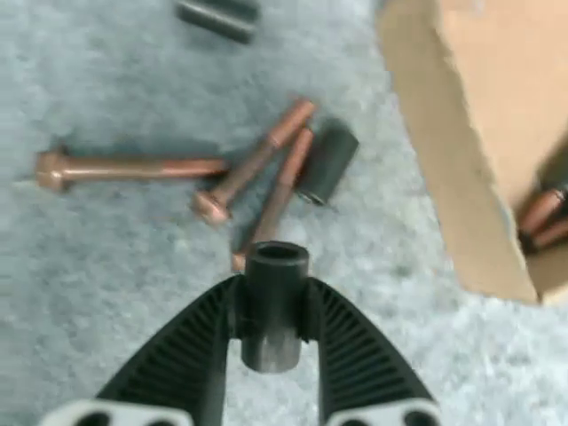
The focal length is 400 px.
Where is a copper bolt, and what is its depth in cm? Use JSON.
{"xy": [209, 204], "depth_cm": 17.3}
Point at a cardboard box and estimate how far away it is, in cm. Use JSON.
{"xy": [477, 67], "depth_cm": 22.7}
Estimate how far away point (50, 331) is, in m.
0.16
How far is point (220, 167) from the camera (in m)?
0.18
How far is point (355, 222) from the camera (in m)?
0.20
